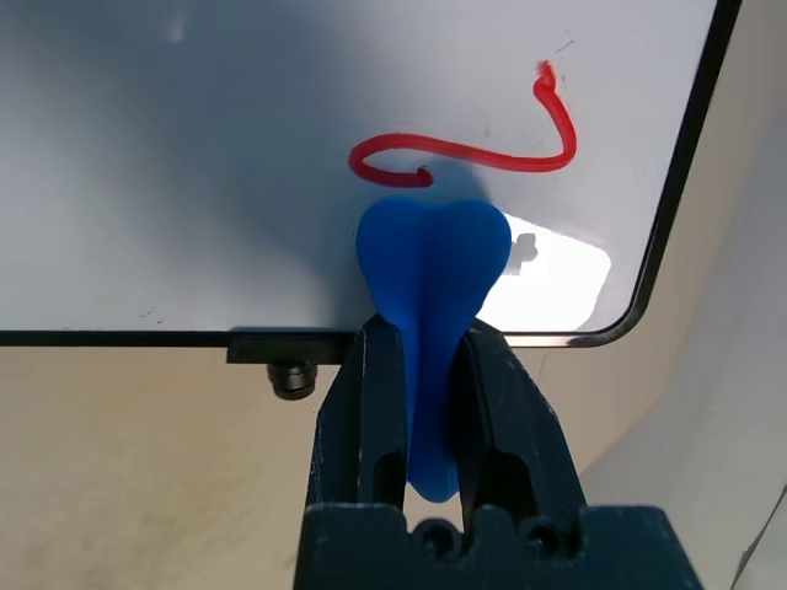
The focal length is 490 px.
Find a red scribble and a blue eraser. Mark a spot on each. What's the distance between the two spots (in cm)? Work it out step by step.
Red scribble: pixel (467, 154), depth ≈ 12.7 cm
Blue eraser: pixel (433, 264), depth ≈ 10.9 cm
Difference across the image ≈ 3.2 cm
Depth difference = 12.7 - 10.9 = 1.8 cm
Total distance = sqrt(difference across the image^2 + depth difference^2) = sqrt(3.2^2 + 1.8^2) = 3.7 cm
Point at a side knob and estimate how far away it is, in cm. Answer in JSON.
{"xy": [292, 379], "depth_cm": 15.0}
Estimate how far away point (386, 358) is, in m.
0.099
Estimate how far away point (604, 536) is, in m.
0.062
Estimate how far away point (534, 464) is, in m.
0.077
